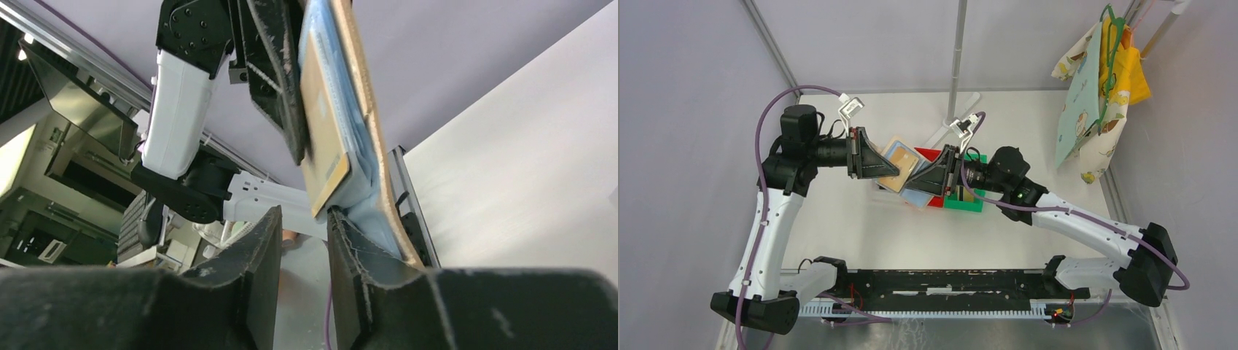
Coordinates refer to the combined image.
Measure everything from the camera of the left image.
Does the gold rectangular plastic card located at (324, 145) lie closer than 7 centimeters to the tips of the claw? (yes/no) Yes.
